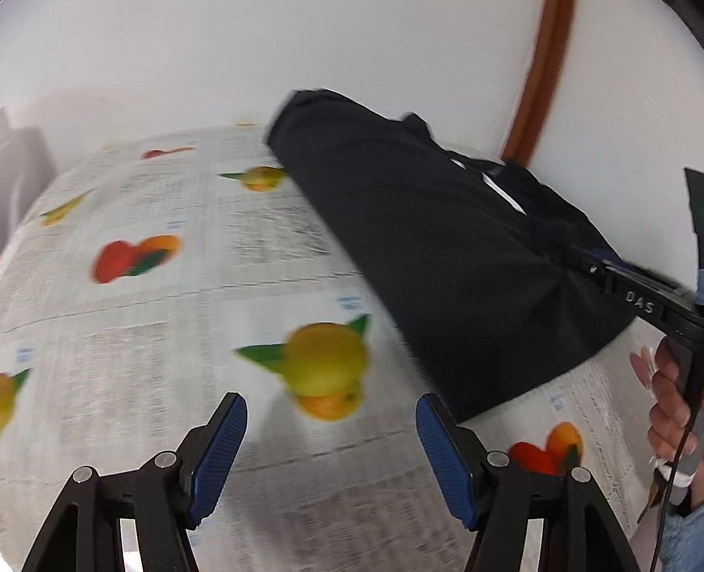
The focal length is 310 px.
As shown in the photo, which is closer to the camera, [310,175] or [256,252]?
[256,252]

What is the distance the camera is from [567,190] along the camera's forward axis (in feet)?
1.939

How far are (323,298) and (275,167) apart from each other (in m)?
0.211

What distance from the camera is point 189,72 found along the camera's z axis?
36.5 centimetres

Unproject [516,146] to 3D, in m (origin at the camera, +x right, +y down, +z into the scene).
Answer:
(0.426, -0.369, 0.663)

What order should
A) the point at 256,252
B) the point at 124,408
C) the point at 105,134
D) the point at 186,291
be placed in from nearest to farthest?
the point at 124,408, the point at 186,291, the point at 256,252, the point at 105,134

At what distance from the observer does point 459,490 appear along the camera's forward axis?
0.214 ft

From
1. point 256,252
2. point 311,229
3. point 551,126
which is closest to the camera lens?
point 256,252

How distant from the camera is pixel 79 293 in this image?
16.3 cm

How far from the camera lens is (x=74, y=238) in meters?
0.202

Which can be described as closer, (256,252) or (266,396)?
(266,396)

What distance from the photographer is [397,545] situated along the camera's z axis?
0.099 metres

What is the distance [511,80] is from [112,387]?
2.872ft

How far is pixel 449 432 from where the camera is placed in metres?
0.083

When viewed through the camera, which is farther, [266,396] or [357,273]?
[357,273]

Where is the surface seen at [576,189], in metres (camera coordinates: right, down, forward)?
(0.531, -0.242, 0.566)

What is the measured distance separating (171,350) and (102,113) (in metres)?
0.496

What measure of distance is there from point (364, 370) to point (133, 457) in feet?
0.429

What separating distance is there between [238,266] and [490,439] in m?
0.195

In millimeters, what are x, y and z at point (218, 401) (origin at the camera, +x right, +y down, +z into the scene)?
(-66, 57, 136)

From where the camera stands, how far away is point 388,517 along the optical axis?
0.109m

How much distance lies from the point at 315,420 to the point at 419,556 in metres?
0.085

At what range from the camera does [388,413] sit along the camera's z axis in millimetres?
148
